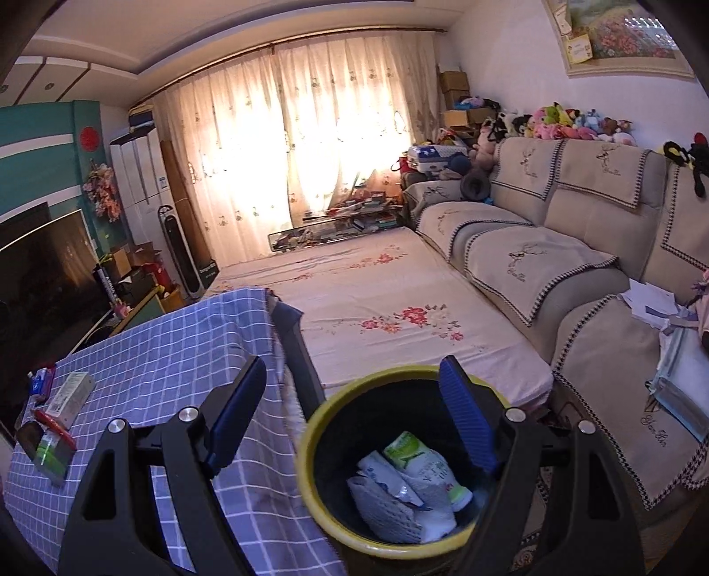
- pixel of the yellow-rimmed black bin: <309, 448>
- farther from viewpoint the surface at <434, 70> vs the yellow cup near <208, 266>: Not visible
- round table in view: No
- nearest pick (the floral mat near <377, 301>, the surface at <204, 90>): The floral mat near <377, 301>
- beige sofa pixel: <553, 247>
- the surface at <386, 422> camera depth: 33.7 cm
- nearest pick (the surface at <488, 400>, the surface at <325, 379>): The surface at <488, 400>
